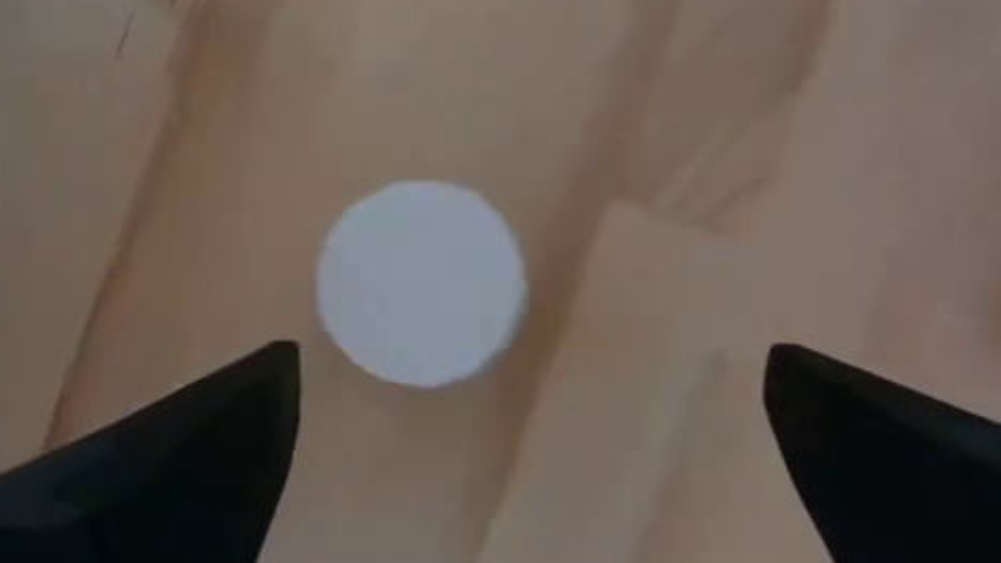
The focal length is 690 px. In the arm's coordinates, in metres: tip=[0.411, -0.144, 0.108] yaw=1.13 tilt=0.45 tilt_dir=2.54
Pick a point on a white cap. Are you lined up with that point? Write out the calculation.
White cap: at (419, 283)
Where the gripper would land: (490, 354)
Gap right in the image ~ -0.021 m
Gap up in the image ~ 0.018 m
Image right, in the arm's axes = (cos(yaw), sin(yaw)) = (cos(1.13), sin(1.13)) = (0.427, 0.904)
Image up, in the arm's axes = (-sin(yaw), cos(yaw)) = (-0.904, 0.427)
Move = gap right * image right + gap up * image up = -0.021 * (0.427, 0.904) + 0.018 * (-0.904, 0.427) = (-0.025, -0.011) m
Goal = tip + move = (0.411, -0.144) + (-0.025, -0.011) = (0.386, -0.155) m
Distance to move = sqrt((-0.025)**2 + (-0.011)**2) = 0.027 m
Lined up (within 0.02 m)? 0.027 >= 0.02, so no
